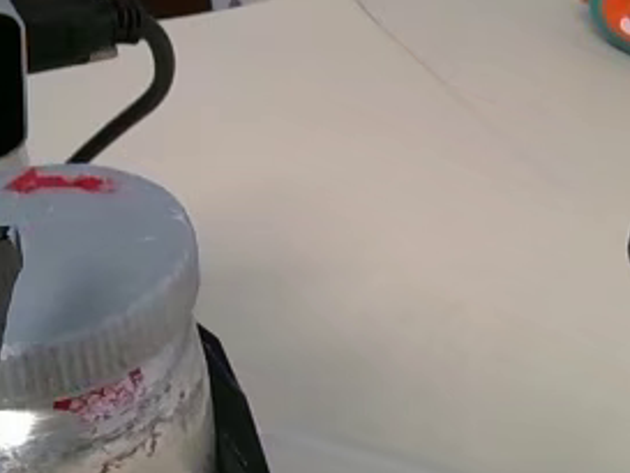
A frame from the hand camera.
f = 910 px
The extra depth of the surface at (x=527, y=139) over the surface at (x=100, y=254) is 0.424 m.
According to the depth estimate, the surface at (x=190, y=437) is 0.154 m from the camera.
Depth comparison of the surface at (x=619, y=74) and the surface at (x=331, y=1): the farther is the surface at (x=331, y=1).
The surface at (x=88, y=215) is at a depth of 0.152 m.
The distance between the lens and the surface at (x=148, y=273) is 0.138 m.
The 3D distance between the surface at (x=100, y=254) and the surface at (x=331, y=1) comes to 0.672 m.
